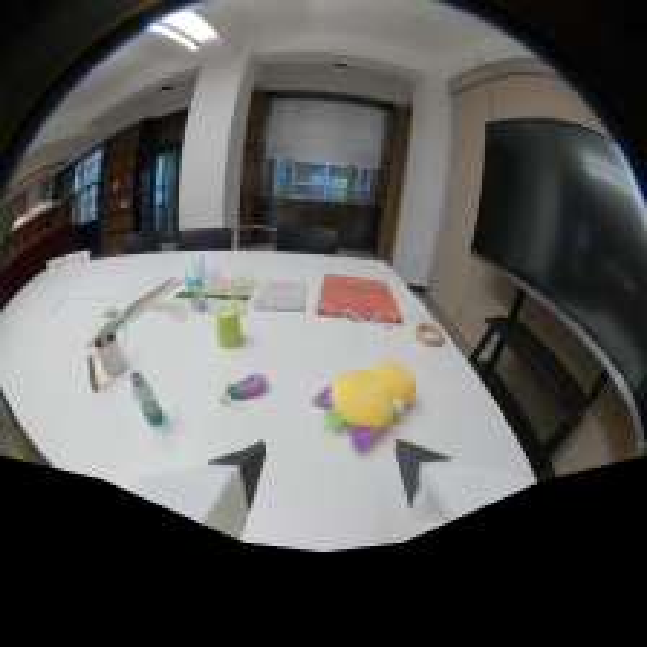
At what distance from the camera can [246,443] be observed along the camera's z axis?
395 millimetres

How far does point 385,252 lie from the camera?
14.344ft

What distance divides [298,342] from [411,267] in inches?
107.74

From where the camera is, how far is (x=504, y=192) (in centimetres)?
110.8

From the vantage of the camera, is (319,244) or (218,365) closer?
(218,365)

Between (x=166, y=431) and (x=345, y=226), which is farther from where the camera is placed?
(x=345, y=226)

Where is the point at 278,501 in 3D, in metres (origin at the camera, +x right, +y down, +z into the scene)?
(-0.068, 0.265, 0.308)

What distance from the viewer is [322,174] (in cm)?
416.0

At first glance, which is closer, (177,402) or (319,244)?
(177,402)

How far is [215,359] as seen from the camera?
1.905ft

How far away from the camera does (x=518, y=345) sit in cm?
101.8

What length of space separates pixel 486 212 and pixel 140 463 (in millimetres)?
2052

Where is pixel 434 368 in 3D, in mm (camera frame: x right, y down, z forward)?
(302, 117, 634)

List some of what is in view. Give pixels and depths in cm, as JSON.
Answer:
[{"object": "bottle", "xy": [145, 400], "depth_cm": 35.1}, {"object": "cup", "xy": [229, 327], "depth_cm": 60.2}, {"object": "plush eggplant", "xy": [246, 388], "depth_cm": 47.9}, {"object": "table", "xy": [290, 498], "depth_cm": 31.6}, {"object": "plush duck", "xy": [368, 402], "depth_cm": 41.2}]

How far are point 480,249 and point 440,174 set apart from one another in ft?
5.213

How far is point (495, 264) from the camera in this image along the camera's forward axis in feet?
4.301

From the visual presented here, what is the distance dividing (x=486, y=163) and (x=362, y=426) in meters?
1.891

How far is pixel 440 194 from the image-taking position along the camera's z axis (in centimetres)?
251.1
